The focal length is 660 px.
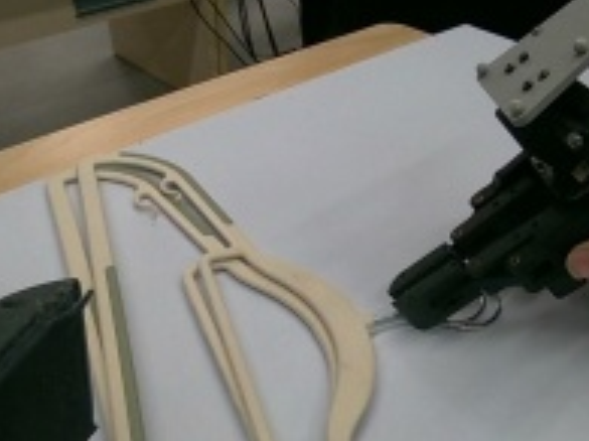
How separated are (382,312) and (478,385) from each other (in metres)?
0.07

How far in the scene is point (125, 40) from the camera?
2.14 meters

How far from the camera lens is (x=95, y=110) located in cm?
189.9

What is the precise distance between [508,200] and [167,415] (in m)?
0.20

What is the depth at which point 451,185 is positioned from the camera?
45.3cm

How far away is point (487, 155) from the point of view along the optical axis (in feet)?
1.60

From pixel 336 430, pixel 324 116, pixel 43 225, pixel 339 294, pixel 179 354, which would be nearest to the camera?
pixel 336 430

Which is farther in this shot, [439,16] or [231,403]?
[439,16]

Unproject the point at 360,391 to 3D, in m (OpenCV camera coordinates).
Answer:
(0.031, 0.079, 0.300)

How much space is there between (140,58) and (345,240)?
1860mm

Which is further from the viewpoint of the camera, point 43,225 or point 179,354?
point 43,225

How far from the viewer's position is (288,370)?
31.5 centimetres

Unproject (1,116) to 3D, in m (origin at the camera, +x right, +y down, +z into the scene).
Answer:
(-0.825, -0.291, 1.867)

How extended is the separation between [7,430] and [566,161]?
274 millimetres

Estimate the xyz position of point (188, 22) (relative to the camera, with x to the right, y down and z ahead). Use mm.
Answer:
(-288, -536, 1835)

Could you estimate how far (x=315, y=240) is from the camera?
1.320 ft

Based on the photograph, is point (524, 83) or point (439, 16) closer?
point (524, 83)

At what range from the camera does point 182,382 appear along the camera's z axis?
30.8 cm

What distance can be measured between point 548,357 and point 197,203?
23.0 centimetres

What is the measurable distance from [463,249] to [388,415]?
0.10m

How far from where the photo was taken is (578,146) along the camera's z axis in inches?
11.22

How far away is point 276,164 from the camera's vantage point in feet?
1.56

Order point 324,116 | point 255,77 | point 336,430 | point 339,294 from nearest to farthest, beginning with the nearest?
point 336,430, point 339,294, point 324,116, point 255,77
